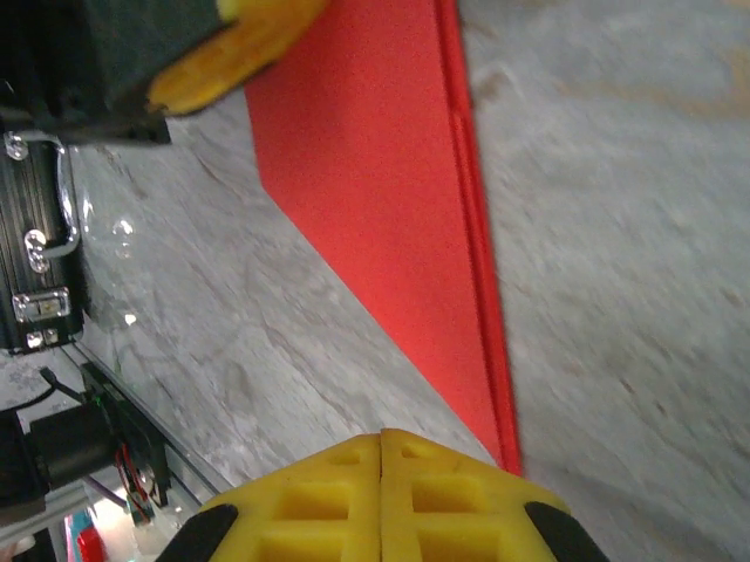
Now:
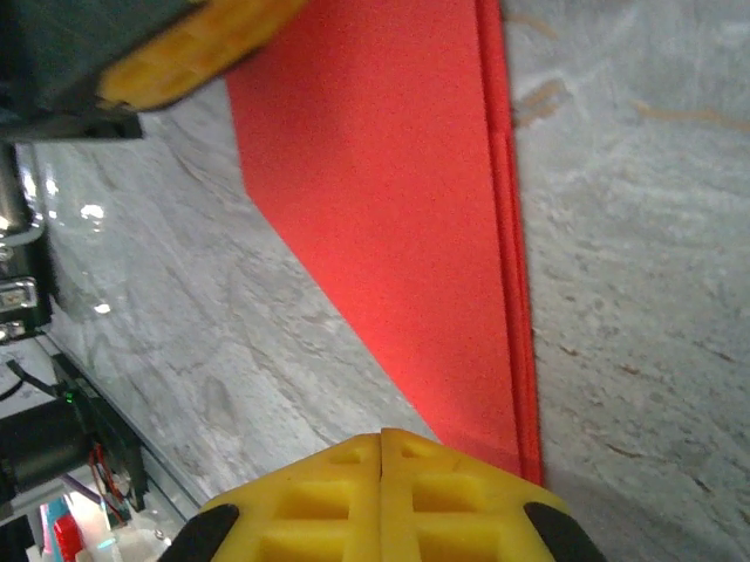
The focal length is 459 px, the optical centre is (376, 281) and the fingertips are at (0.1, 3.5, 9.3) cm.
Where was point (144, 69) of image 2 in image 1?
[183, 77]
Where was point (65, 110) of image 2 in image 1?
[120, 111]
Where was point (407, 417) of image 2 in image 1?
[401, 370]
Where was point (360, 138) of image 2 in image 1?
[354, 131]
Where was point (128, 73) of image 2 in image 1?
[171, 79]
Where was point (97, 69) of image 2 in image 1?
[151, 75]
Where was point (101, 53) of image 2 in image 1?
[153, 63]
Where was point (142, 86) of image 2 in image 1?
[179, 91]
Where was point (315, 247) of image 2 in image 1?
[321, 228]
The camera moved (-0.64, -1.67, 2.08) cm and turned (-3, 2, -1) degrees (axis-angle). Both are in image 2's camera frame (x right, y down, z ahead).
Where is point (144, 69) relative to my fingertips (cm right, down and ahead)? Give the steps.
In image 1: (183, 77)
Lens distortion: small
With the camera's turn undone = (183, 77) rotated by (3, -2, 1) degrees = (163, 40)
Shift in y = 40 - 69 = -29 px
Pixels from centre = 40 - 281 = -241 px
Depth = (focal length × move down - pixels from centre × move ahead) / shift = (459 × (-1.67) - (-241) × 2.08) / (-29) = (-766.53 - (-501.28)) / (-29) = -265.25 / (-29) = 9.1 cm
Right of the camera = (x - centre x) × depth / focal length = (144 - 376) × 9.1 / 459 = -4.6 cm
Down from the camera = (y - centre y) × depth / focal length = (69 - 281) × 9.1 / 459 = -4.2 cm
From the fingertips = (right, down, depth) - fingertips = (-4.6, -4.2, 9.1) - (0.1, 3.5, 9.3) = (-4.7, -7.7, -0.2) cm
Would closing now pinch that exact spot? no
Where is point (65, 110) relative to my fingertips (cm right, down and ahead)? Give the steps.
In image 1: (120, 111)
Lens distortion: small
With the camera's turn undone = (120, 111) rotated by (3, -2, 1) degrees = (96, 74)
Shift in y = 74 - 110 = -36 px
Pixels from centre = 74 - 281 = -207 px
Depth = (focal length × move down - pixels from centre × move ahead) / shift = (459 × (-1.67) - (-207) × 2.08) / (-36) = (-766.53 - (-430.56)) / (-36) = -335.97 / (-36) = 9.3 cm
Right of the camera = (x - centre x) × depth / focal length = (65 - 376) × 9.3 / 459 = -6.3 cm
Down from the camera = (y - centre y) × depth / focal length = (110 - 281) × 9.3 / 459 = -3.5 cm
From the fingertips = (right, down, depth) - fingertips = (-6.3, -3.5, 9.3) - (0.1, 3.5, 9.3) = (-6.4, -7.0, 0.0) cm
Would closing now pinch that exact spot? no
